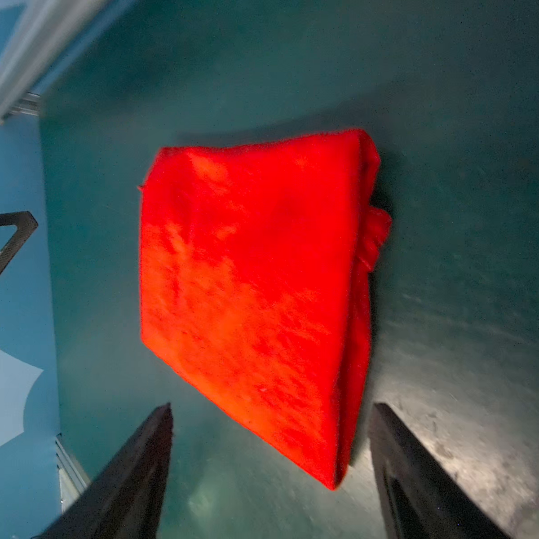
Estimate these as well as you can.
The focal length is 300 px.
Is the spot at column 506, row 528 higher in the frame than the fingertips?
no
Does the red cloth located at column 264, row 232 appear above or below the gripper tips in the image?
above
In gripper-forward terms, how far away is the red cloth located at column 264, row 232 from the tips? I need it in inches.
4.9
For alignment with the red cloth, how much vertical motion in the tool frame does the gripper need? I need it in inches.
up by 0.4
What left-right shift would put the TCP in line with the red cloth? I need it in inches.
right by 0.1
